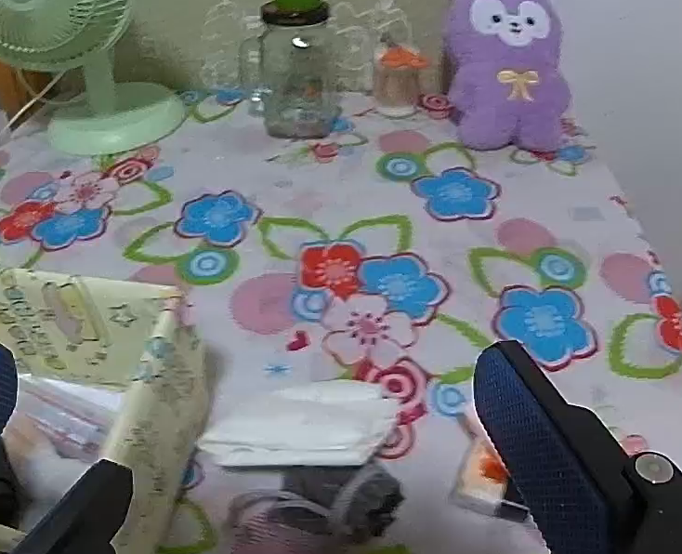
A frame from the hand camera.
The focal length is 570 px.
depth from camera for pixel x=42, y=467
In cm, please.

I'd say 26.4 cm.

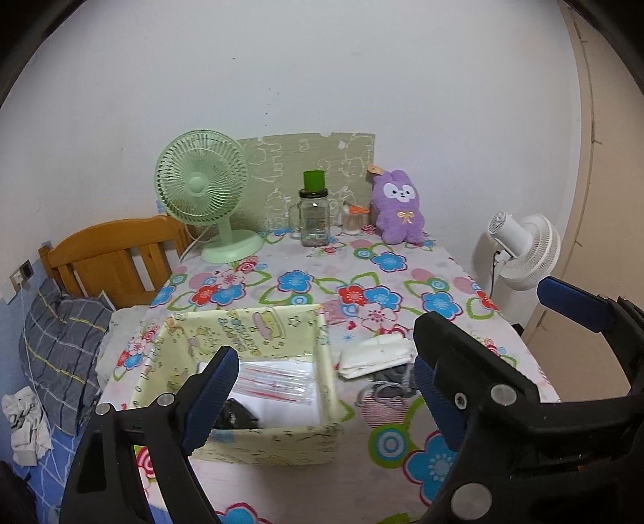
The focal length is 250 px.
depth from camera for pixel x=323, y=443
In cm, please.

I'd say 16.7 cm.

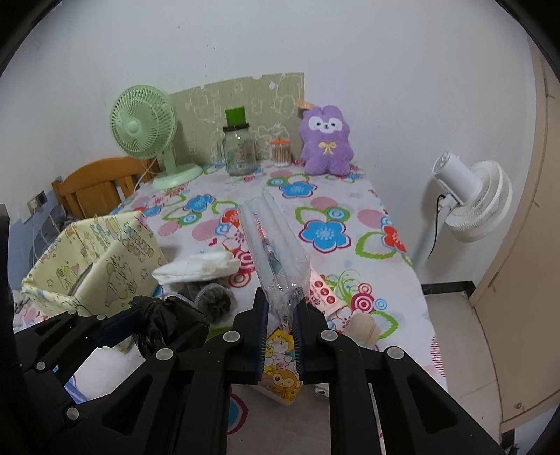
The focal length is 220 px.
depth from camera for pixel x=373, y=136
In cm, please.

I'd say 57.1 cm.

